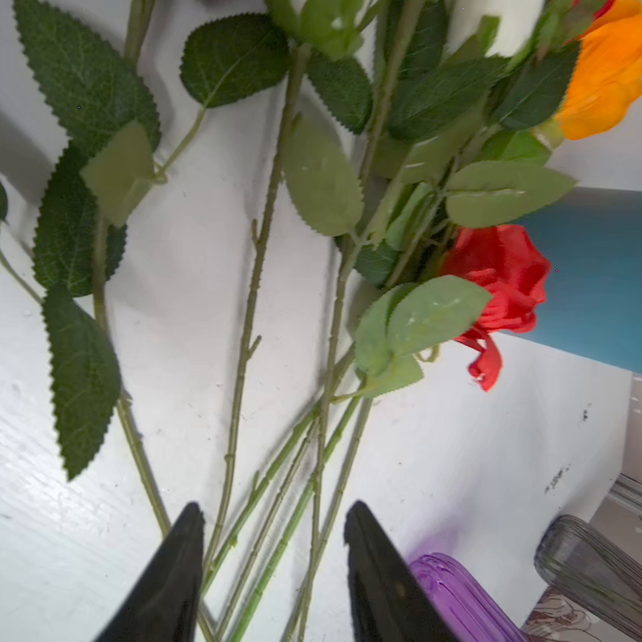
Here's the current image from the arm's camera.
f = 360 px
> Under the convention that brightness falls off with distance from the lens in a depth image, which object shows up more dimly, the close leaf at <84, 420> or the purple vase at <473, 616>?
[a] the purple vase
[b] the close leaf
a
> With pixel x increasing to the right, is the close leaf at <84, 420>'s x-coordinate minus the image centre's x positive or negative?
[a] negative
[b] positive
a
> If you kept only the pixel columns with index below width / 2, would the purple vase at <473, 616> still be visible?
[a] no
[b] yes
a
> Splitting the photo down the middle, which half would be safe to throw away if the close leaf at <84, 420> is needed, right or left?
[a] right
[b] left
a
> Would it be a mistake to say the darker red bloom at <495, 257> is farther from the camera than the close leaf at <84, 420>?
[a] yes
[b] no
b
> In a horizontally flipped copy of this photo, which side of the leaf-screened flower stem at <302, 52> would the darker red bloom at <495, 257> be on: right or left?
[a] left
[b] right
a
